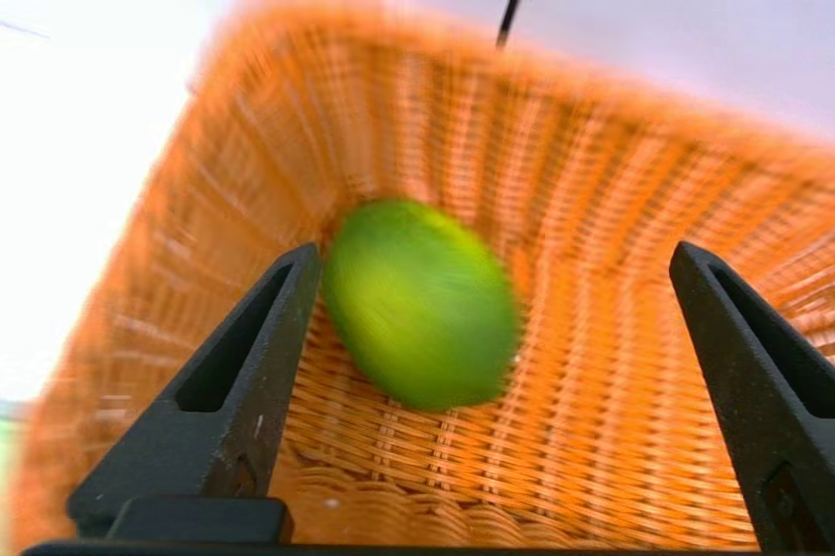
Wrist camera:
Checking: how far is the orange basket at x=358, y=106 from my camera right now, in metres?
Approximately 0.196 metres

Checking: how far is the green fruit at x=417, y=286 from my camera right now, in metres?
Approximately 0.171 metres

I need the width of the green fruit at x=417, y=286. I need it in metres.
Approximately 0.063 metres

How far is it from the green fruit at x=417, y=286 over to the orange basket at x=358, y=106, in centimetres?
Approximately 7.9 centimetres

